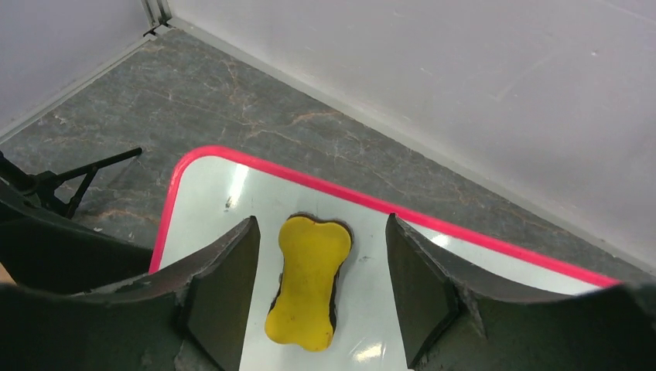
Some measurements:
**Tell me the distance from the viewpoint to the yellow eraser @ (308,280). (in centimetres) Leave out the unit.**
17.1

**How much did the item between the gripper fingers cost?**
Can't tell from the photo.

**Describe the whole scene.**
Two dark gripper fingers reach in from the bottom of the view, with a yellow bone-shaped object with a dark underside between them. It lies on a glossy white surface with a pinkish-red edge. Beyond that are a grey marbled floor, pale walls and some black equipment on the left.

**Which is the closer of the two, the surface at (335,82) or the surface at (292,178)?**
surface at (292,178)

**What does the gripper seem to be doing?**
Probably lining up to grasp or release an object.

